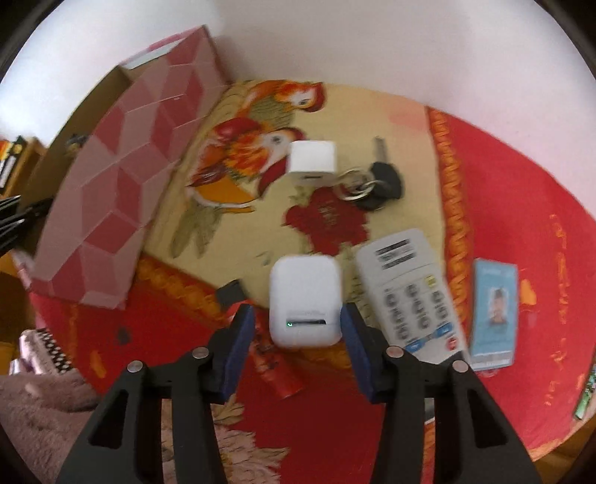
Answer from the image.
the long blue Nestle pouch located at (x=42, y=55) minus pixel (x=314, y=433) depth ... long blue Nestle pouch not found
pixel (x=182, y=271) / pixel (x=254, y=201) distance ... 0.079 m
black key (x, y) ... (x=380, y=182)
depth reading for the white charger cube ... 0.158 m
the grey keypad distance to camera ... 0.129 m
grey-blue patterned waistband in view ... no
